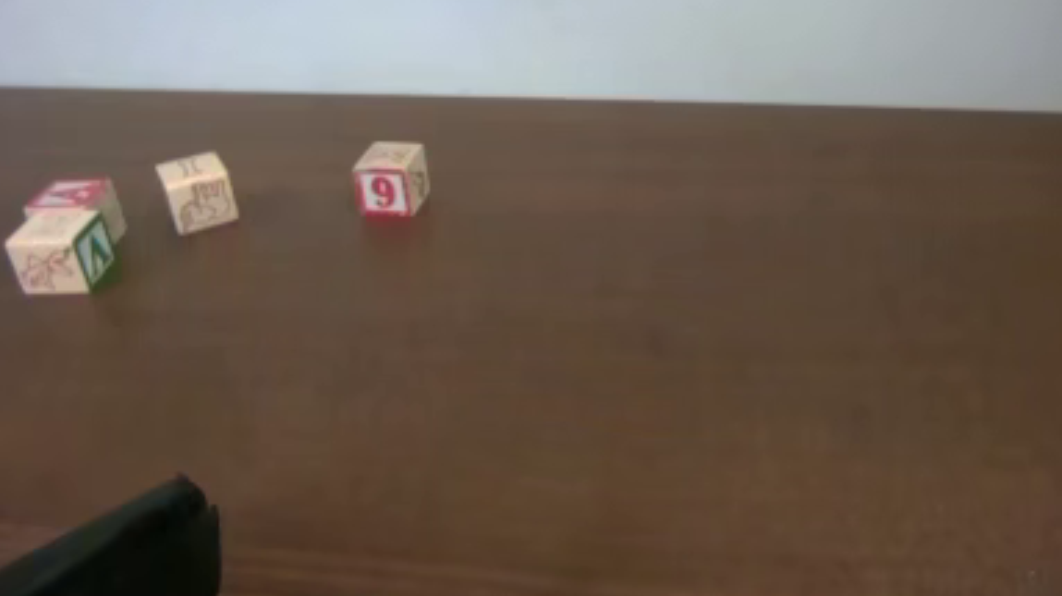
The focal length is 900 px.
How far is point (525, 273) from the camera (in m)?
0.445
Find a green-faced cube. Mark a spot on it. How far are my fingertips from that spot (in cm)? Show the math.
Where the fingertips would meet: pixel (644, 533), depth ≈ 9.5 cm
Green-faced cube: pixel (59, 248), depth ≈ 40.9 cm
Forward = object depth - fingertip depth = 40.9 - 9.5 = 31.4 cm
Right of the fingertips ≈ -26.8 cm
Down from the fingertips ≈ -1.4 cm
Total distance = √(forward² + right² + down²) = √(31.4² + (-26.8)² + (-1.4)²) = 41.3 cm
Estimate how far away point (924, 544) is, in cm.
30.3
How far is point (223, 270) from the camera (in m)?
0.443
